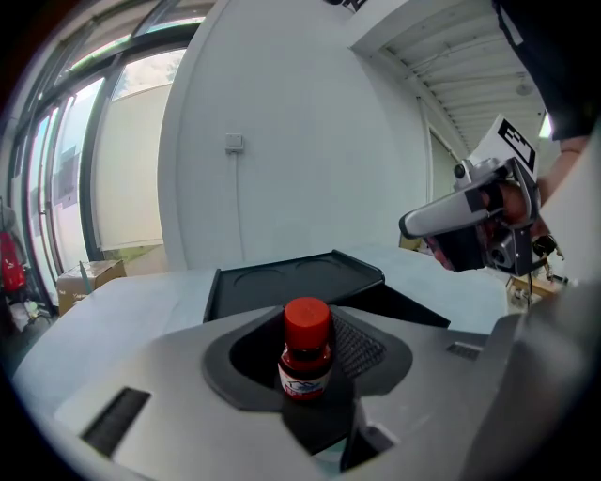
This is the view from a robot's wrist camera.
Between the spot at pixel (218, 260) and the box lid at (292, 281), what's the distance? Reply in plain English. Answer: Measured point to point, the spot at pixel (218, 260) and the box lid at (292, 281) are 61.3cm apart.
the spot at pixel (396, 171) further than 200cm from cam
(Y/N) Answer: N
Which object has the greater depth, the box lid at (292, 281) or the spot at pixel (326, 138)? Reply in plain English. Answer: Measured from the camera, the farther of the box lid at (292, 281) and the spot at pixel (326, 138) is the spot at pixel (326, 138).
